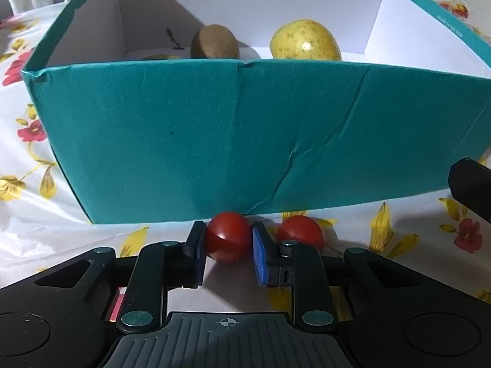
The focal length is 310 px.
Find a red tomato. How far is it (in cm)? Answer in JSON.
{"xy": [227, 240], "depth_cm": 13.6}
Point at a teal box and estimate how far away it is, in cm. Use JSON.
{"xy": [267, 139], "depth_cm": 12.4}
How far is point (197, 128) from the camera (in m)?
0.114
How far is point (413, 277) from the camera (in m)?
0.070
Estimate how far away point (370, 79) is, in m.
0.106
